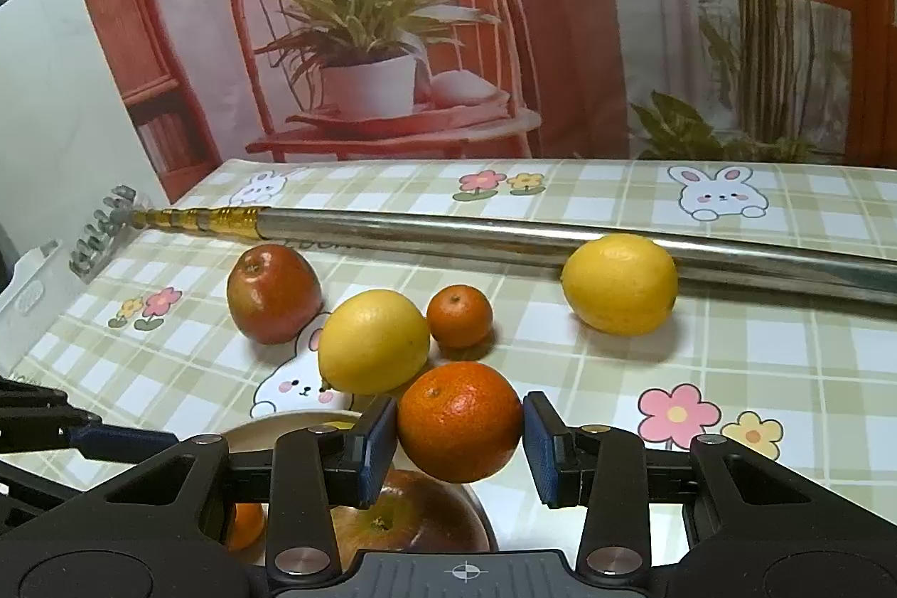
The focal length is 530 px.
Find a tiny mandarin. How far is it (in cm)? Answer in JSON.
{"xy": [460, 316], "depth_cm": 29.1}
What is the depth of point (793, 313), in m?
0.262
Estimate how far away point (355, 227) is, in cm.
39.4
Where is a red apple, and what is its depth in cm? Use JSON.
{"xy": [275, 293], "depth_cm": 31.8}
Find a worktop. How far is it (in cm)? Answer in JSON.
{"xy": [840, 396], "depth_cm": 21.4}
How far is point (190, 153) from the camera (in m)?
0.832
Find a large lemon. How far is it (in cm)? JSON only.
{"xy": [374, 343], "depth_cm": 26.2}
